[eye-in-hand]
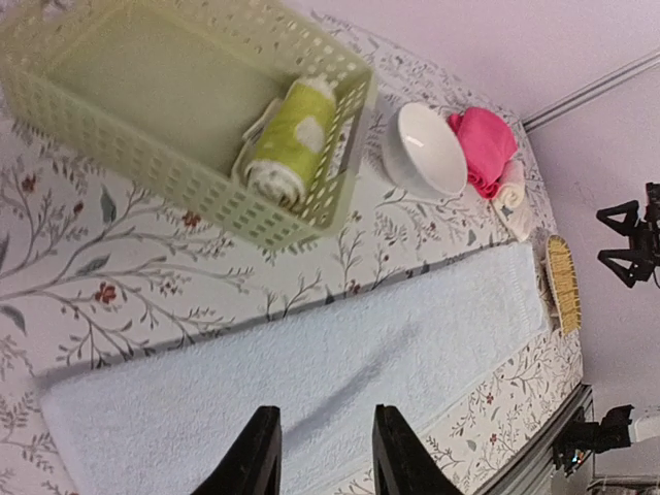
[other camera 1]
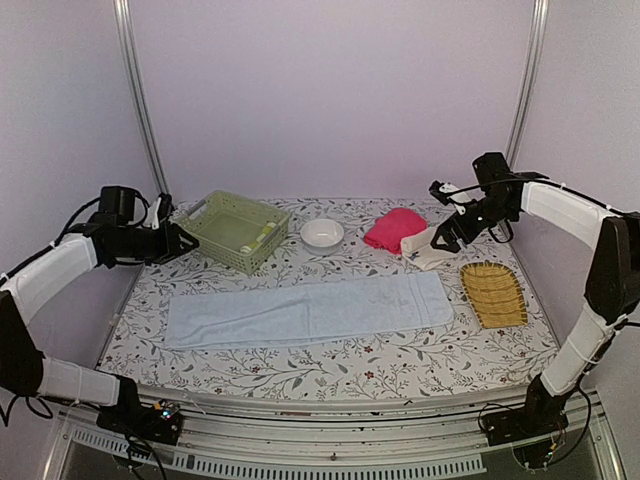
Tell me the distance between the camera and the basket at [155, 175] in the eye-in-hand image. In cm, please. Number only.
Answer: 22.4
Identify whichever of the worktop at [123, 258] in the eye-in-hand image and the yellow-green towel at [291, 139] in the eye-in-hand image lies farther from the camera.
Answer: yellow-green towel
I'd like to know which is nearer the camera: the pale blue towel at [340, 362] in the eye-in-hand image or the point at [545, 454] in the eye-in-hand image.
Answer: pale blue towel at [340, 362] in the eye-in-hand image
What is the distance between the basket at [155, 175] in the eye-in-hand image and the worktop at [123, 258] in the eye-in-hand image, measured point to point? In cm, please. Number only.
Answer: 6.5
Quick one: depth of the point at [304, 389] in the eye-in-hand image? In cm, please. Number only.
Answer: 28.3
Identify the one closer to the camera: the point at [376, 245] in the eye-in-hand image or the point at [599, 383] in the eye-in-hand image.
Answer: point at [376, 245] in the eye-in-hand image
